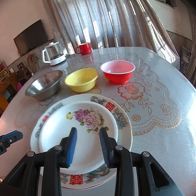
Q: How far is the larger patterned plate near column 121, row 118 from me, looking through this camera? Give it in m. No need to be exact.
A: 0.16m
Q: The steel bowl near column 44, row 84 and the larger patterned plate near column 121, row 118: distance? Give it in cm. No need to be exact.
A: 35cm
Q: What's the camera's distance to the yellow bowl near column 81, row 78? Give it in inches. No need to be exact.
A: 14in
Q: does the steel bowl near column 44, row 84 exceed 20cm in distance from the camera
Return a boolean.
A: true
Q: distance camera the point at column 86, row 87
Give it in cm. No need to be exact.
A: 28cm
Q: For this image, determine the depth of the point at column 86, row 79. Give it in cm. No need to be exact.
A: 34cm
